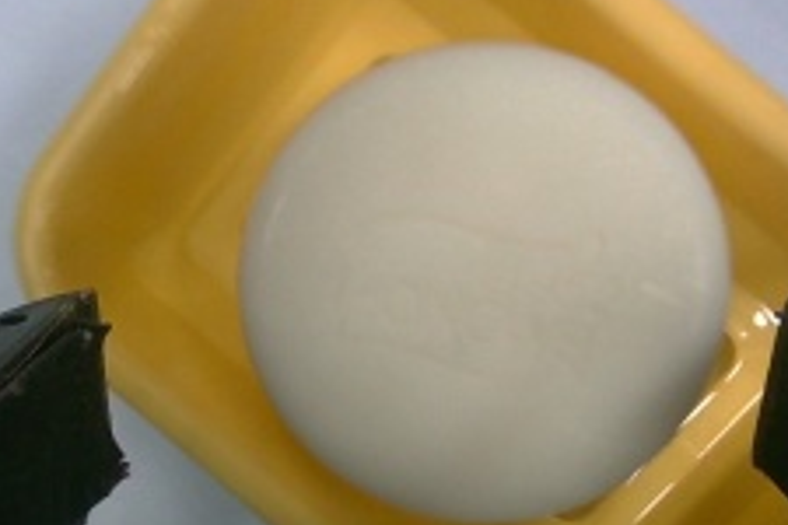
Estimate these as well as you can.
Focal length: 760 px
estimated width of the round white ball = 6 centimeters
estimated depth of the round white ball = 10 centimeters
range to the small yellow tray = 12 centimeters
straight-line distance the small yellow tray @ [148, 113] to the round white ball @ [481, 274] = 6 centimeters
